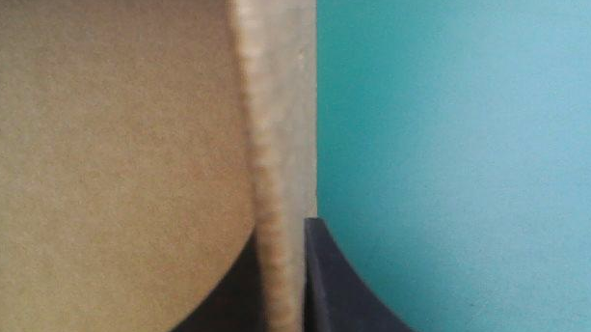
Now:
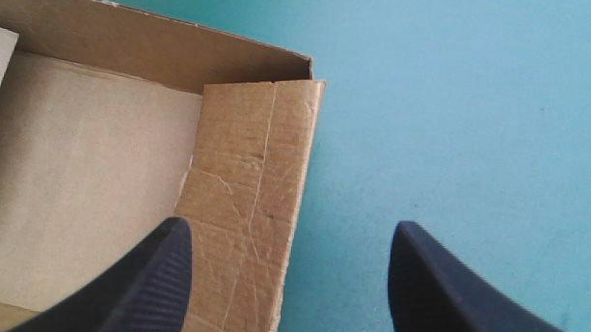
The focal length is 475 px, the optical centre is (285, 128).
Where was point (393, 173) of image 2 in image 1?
[452, 268]
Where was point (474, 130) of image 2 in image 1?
[538, 230]
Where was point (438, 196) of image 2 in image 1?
[498, 294]
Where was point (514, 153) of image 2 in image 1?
[582, 256]
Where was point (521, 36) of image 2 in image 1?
[587, 137]
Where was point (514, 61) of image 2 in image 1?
[580, 161]
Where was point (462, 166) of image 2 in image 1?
[524, 265]
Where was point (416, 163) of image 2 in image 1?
[476, 260]
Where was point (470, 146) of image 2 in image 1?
[534, 245]
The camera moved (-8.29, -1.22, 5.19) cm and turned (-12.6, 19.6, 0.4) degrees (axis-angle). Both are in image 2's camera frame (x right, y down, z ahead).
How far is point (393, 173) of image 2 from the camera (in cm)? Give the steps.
Match in image 1: (452, 268)
Lens distortion: small
Corrected for the turn = (452, 268) rotated by (12.6, -19.6, -0.4) degrees = (280, 154)
Parallax in x = 280 - 393 = -113 px
Pixels from centre = 280 - 285 = -5 px
Depth = (focal length · move right - pixels from centre · move ahead) / parallax = (475 · (-8.29) - (-5) · 5.19) / (-113) = (-3937.75 - (-25.95)) / (-113) = -3911.8 / (-113) = 34.6 cm
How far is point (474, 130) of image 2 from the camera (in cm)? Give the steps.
Match in image 1: (538, 230)
Lens distortion: small
Corrected for the turn = (538, 230) rotated by (12.6, -19.6, -0.4) degrees = (352, 117)
Parallax in x = 352 - 474 = -122 px
Pixels from centre = 352 - 285 = 67 px
Depth = (focal length · move right - pixels from centre · move ahead) / parallax = (475 · (-8.29) - 67 · 5.19) / (-122) = (-3937.75 - 347.73) / (-122) = -4285.48 / (-122) = 35.1 cm
